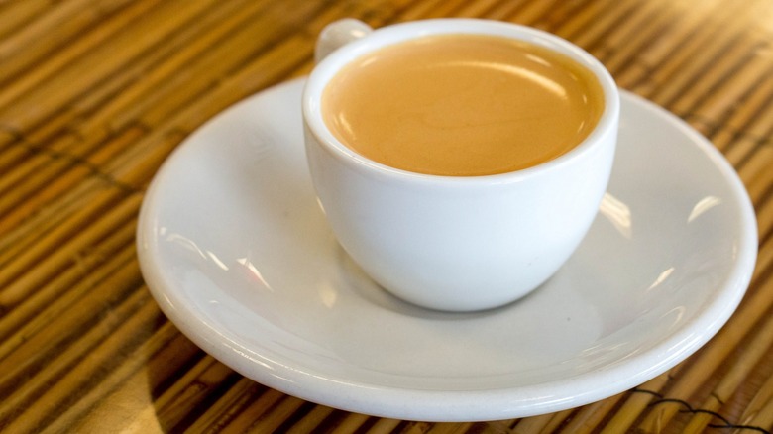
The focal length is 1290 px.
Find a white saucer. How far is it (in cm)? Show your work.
Pixel: (420, 358)
Endpoints: (143, 269), (747, 283)
Size in the image = √((747 − 143)² + (283 − 269)²) = 604 px
Physical size ≈ 12.2 cm
Distance = focal length × physical size / size in the image = 1290 × 12.2 / 604 = 26.1 cm
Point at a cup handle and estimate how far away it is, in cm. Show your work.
Pixel: (339, 36)
Endpoints: (314, 51), (364, 23)
Size in the image = √((364 − 314)² + (51 − 23)²) = 57 px
Physical size ≈ 1.3 cm
Distance = focal length × physical size / size in the image = 1290 × 1.3 / 57 = 29.4 cm
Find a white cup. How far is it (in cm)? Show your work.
Pixel: (454, 209)
Endpoints: (305, 141), (585, 233)
Size in the image = √((585 − 305)² + (233 − 141)²) = 295 px
Physical size ≈ 5.7 cm
Distance = focal length × physical size / size in the image = 1290 × 5.7 / 295 = 24.9 cm
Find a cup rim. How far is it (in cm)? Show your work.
Pixel: (451, 27)
Endpoints: (305, 92), (617, 92)
Size in the image = 617 − 305 = 312 px
Physical size ≈ 6.6 cm
Distance = focal length × physical size / size in the image = 1290 × 6.6 / 312 = 27.3 cm
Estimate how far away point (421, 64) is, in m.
0.279
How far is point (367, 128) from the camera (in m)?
0.260
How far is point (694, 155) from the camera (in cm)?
28.0
